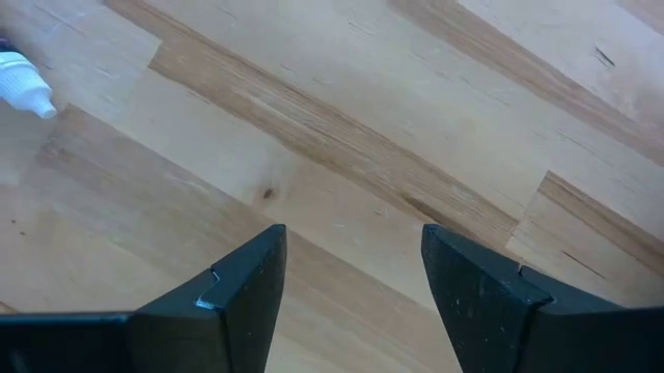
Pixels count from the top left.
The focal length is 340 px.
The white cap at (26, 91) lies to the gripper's left.
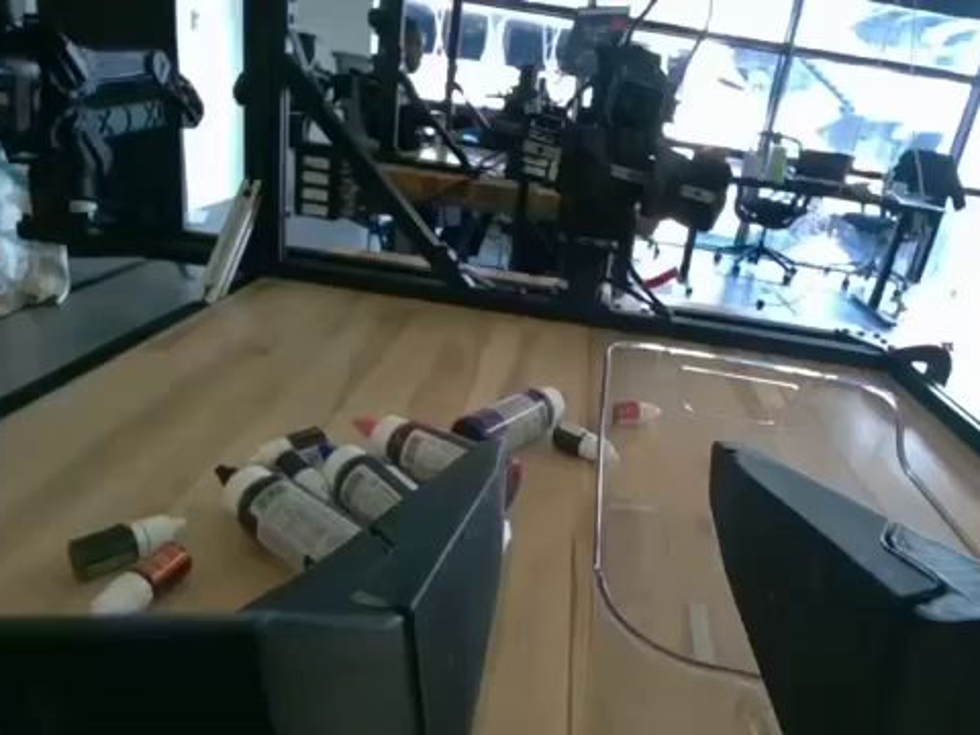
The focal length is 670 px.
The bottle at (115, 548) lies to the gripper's left.
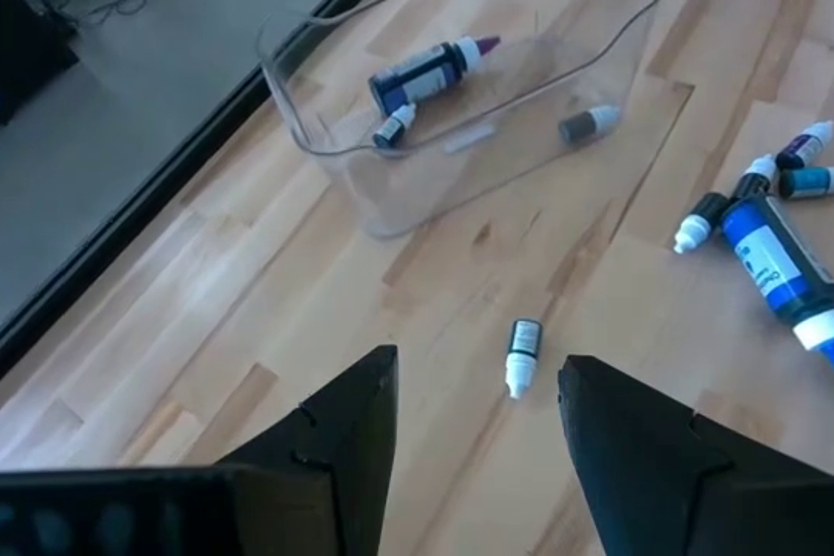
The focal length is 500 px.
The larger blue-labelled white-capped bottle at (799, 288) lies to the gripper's right.
